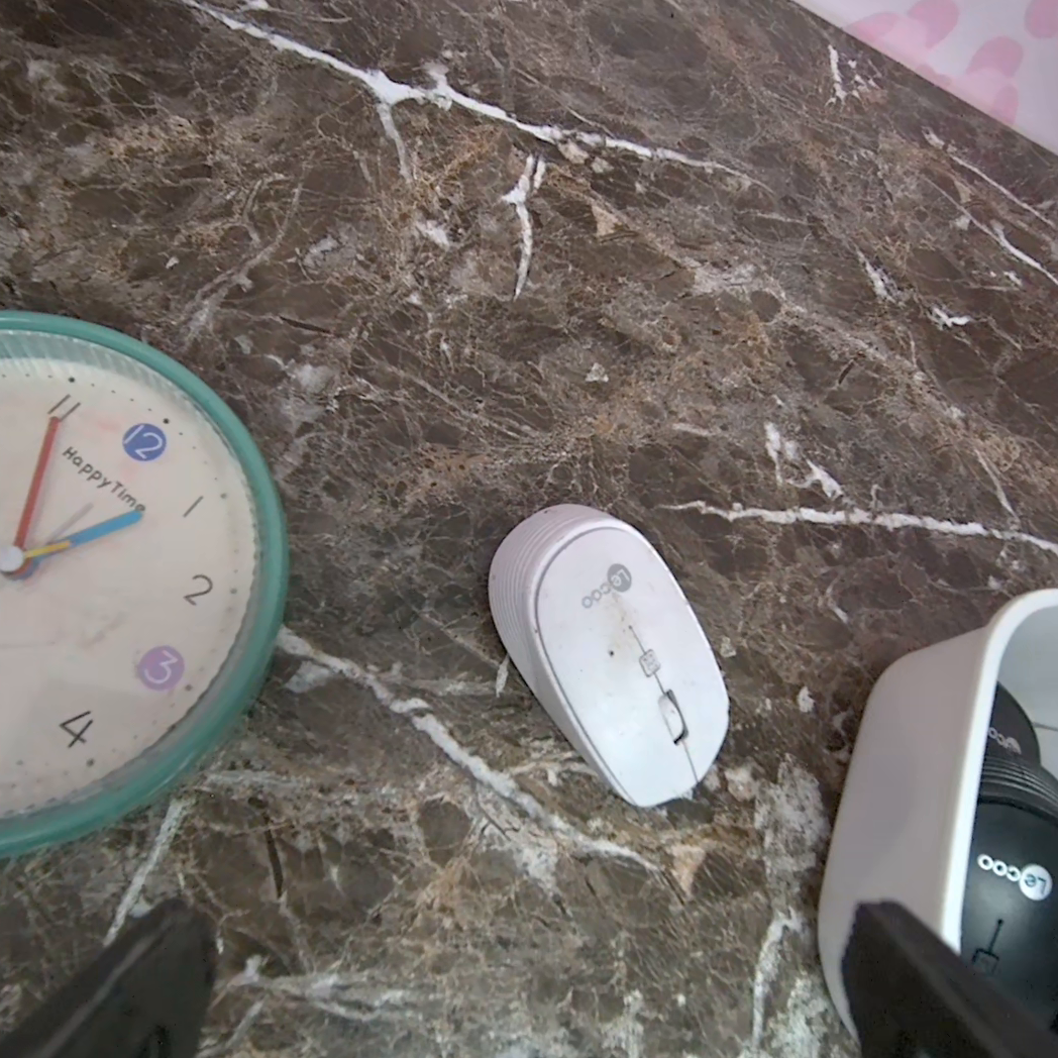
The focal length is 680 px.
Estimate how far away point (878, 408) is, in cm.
32.3
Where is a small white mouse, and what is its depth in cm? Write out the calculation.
Pixel: (600, 631)
Endpoints: (527, 520), (700, 780)
Size in pixels = sqrt((700 - 527)^2 + (780 - 520)^2) = 312 px
True size: about 9.8 cm
Distance from the camera = focal length * true size / size in pixels = 680 * 9.8 / 312 = 21.4 cm
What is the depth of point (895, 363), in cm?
33.6
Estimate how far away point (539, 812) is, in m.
0.22
